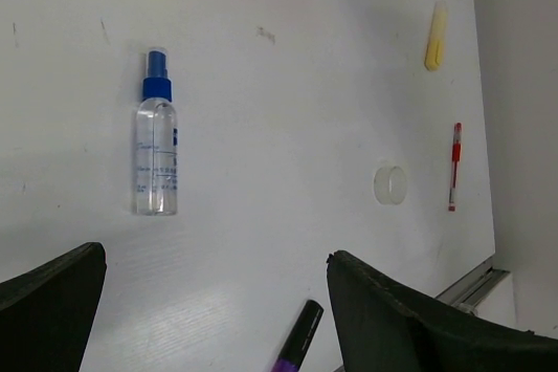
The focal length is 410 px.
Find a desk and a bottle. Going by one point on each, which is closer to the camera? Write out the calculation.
Desk: at (20, 112), depth ≈ 27.5 cm
Bottle: at (156, 159), depth ≈ 31.2 cm
Comparison: 27.5 < 31.2
Answer: desk
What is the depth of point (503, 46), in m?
0.769
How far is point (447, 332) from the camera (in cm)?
7.3
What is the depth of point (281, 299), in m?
0.429
